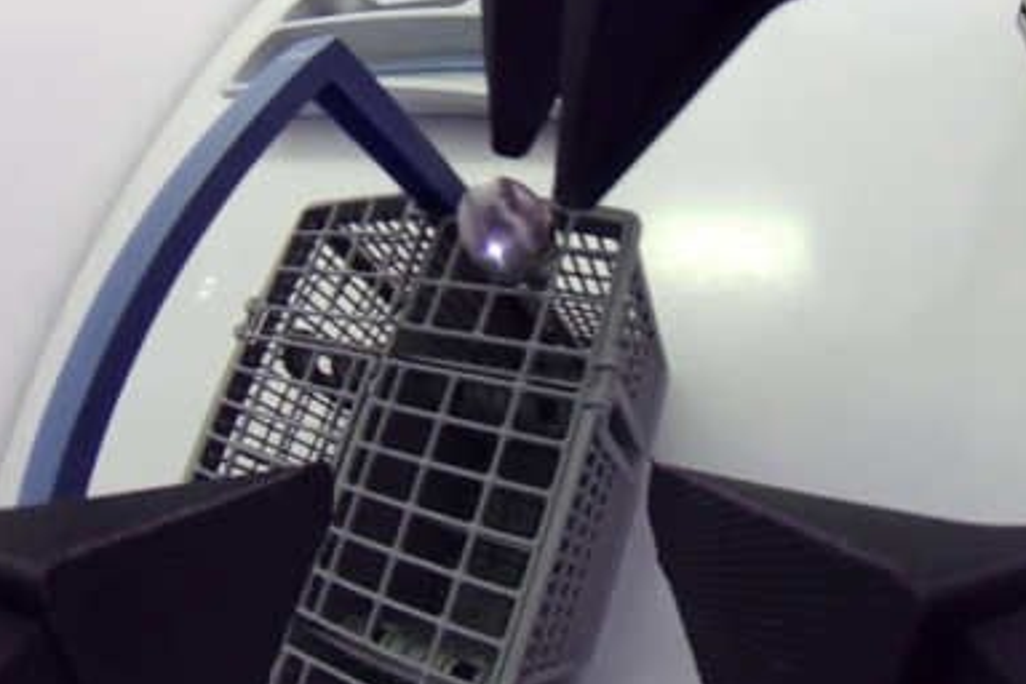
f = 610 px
<question>To reach the spoon seen at [503, 225], which vertical direction in the picture must the basket seen at [447, 500] travel?</question>
<answer>Up</answer>
<question>Can you tell me if the spoon seen at [503, 225] is too wide for a gripper that opens to 1 centimeter? Return a boolean.</question>
<answer>True</answer>
